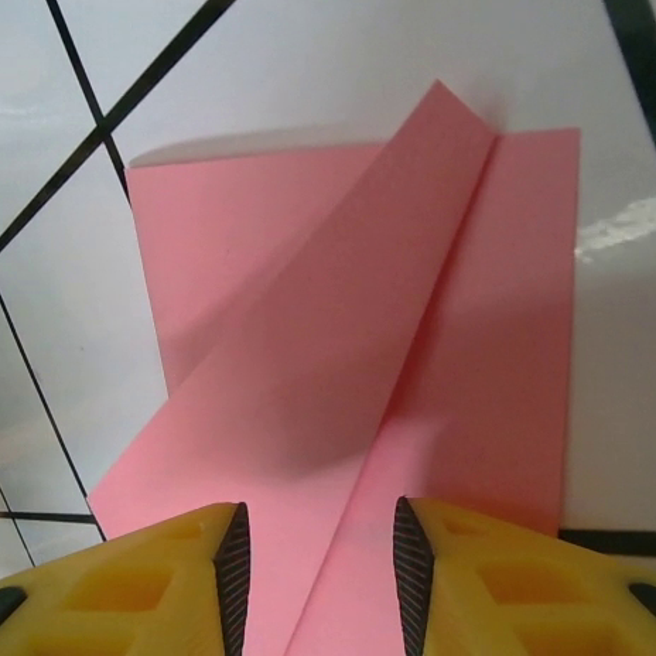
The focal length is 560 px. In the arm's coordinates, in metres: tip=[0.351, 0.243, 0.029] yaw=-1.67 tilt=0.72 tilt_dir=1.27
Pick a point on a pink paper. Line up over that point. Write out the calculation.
Pink paper: pixel (472, 436)
Going straight down, the gripper lands at: (379, 483)
Offset right in the image ~ 0.017 m
Offset up in the image ~ 0.017 m
Image right, in the arm's axes = (cos(yaw), sin(yaw)) = (cos(-1.67), sin(-1.67)) = (-0.099, -0.995)
Image up, in the arm's axes = (-sin(yaw), cos(yaw)) = (0.995, -0.099)
Move = offset right * image right + offset up * image up = 0.017 * (-0.099, -0.995) + 0.017 * (0.995, -0.099) = (0.015, -0.019) m
Goal = tip + move = (0.351, 0.243) + (0.015, -0.019) = (0.366, 0.224) m
Length of the move = sqrt(0.015**2 + (-0.019)**2) = 0.024 m
Lined up before the move (within 0.02 m)? 0.024 >= 0.02, so no
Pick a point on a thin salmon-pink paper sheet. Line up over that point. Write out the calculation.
Thin salmon-pink paper sheet: pixel (331, 296)
Going straight down, the gripper lands at: (379, 483)
Offset right in the image ~ -0.010 m
Offset up in the image ~ 0.035 m
Image right, in the arm's axes = (cos(yaw), sin(yaw)) = (cos(-1.67), sin(-1.67)) = (-0.099, -0.995)
Image up, in the arm's axes = (-sin(yaw), cos(yaw)) = (0.995, -0.099)
Move = offset right * image right + offset up * image up = -0.010 * (-0.099, -0.995) + 0.035 * (0.995, -0.099) = (0.036, 0.006) m
Goal = tip + move = (0.351, 0.243) + (0.036, 0.006) = (0.387, 0.249) m
Length of the move = sqrt(0.036**2 + 0.006**2) = 0.036 m
Lined up before the move (within 0.02 m)? 0.036 >= 0.02, so no
